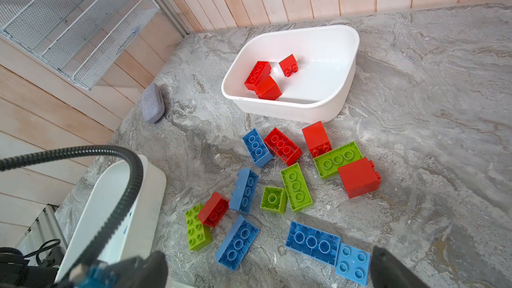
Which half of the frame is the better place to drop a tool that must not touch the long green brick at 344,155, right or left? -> left
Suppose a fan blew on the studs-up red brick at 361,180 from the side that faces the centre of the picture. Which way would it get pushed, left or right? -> right
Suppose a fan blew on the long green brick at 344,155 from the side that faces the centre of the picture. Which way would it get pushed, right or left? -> right
